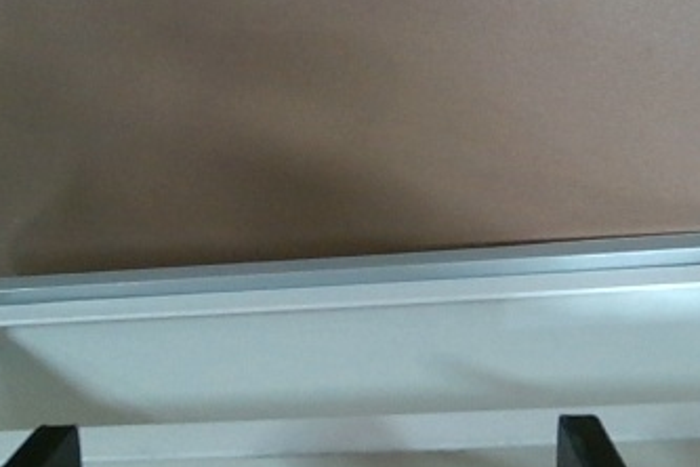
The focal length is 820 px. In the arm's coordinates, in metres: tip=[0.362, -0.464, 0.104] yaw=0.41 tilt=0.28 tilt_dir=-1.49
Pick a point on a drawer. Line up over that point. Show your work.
Drawer: at (373, 461)
Going straight down, the gripper lands at: (374, 207)
Gap right in the picture ≈ 0.008 m
Gap up in the picture ≈ -0.020 m
Picture right, in the arm's axes = (cos(yaw), sin(yaw)) = (cos(0.41), sin(0.41)) = (0.917, 0.399)
Picture up, in the arm's axes = (-sin(yaw), cos(yaw)) = (-0.399, 0.917)
Move = gap right × picture right + gap up × picture up = 0.008 × (0.917, 0.399) + (-0.020) × (-0.399, 0.917) = (0.015, -0.015) m
Goal = tip + move = (0.362, -0.464) + (0.015, -0.015) = (0.377, -0.479) m
Length of the move = √(0.015² + (-0.015)²) = 0.021 m
Lined up already (within 0.02 m)? 0.021 ≥ 0.02, so no
